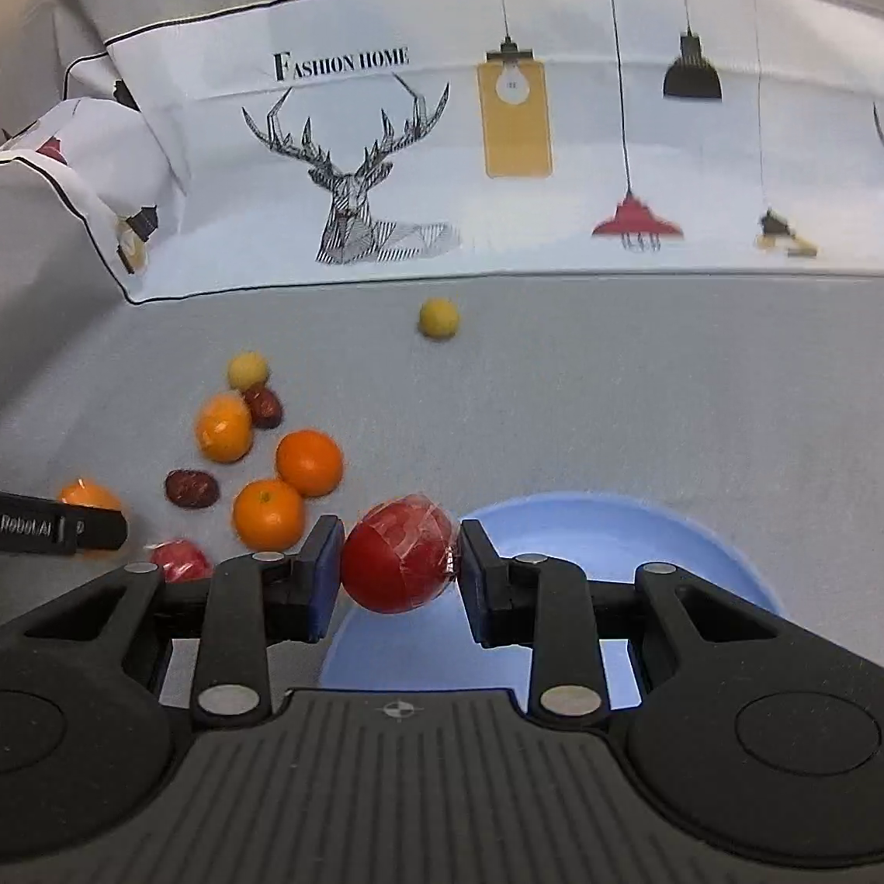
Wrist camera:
How does the red fruit at <400, 552> compare with the blue plate at <421, 650> in distance from the camera? Answer farther or closer.
Closer
In the displayed image, does the orange at <310, 458> lie down or up relative to the blue plate at <421, 650>?
Up
Tell me whether the red fruit at <400, 552> has to head closer to the camera or farther from the camera to reach the orange at <310, 458>.
Farther
Would a 20 millimetres gap between the fingers be wide enough for the orange at <310, 458>? Yes or no?
No
